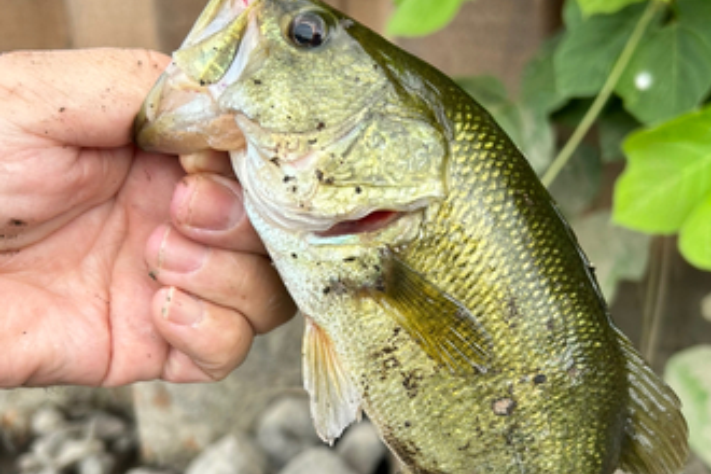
(1) From this vantage point, how far off is the plant stem at column 602, row 95? Answer in inches.
Solution: 19.5
(2) will need to grip the plant stem at column 602, row 95, how wide is it
Answer in inches.
Solution: 0.2
